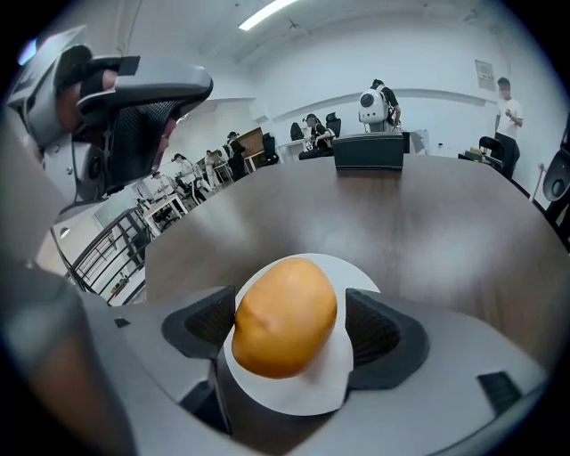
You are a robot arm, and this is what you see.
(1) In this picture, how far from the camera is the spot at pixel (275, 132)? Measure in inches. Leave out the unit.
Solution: 144.2
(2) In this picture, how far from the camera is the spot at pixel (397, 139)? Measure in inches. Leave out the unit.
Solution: 10.8
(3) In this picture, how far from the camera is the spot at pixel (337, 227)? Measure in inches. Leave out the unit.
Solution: 8.7
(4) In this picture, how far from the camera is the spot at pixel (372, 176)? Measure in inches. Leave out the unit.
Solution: 13.1
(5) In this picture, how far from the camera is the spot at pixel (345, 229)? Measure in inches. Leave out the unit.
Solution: 8.3
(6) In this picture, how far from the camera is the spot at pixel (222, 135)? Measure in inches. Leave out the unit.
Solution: 186.2
